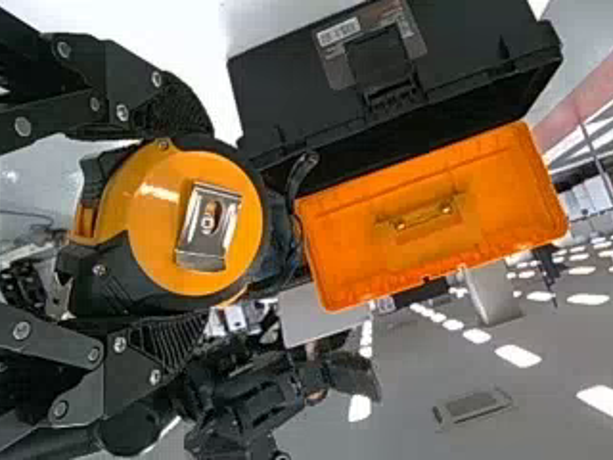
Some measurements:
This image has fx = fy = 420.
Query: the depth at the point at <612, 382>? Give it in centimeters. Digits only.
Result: 366.1
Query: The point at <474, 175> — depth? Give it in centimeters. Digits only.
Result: 60.5
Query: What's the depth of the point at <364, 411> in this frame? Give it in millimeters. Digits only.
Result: 5081
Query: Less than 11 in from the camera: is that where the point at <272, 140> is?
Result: nope
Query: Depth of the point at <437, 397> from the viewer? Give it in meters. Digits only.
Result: 4.734
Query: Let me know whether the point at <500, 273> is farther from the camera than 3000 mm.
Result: yep
